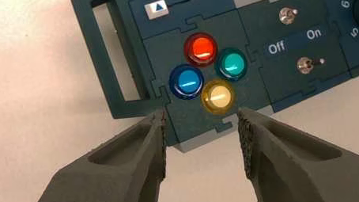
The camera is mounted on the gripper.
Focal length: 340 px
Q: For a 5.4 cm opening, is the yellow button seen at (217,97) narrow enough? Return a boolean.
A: True
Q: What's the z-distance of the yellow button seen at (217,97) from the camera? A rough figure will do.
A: Approximately 13 in.
